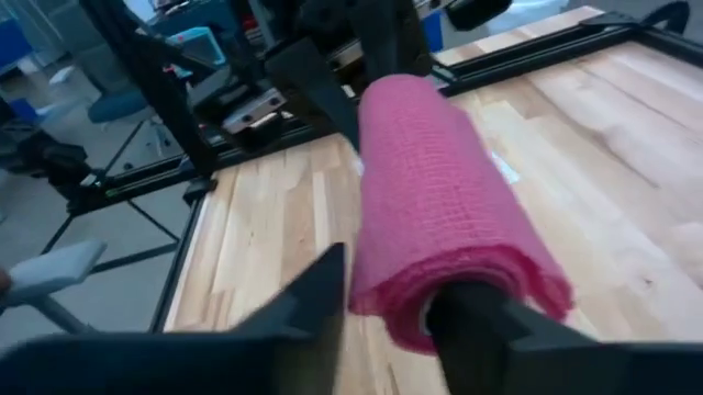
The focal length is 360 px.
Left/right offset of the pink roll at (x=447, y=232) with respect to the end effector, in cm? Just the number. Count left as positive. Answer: -1.1
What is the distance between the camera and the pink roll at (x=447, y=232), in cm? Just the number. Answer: 7.9
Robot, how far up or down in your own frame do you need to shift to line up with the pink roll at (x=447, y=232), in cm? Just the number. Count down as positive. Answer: -2.1
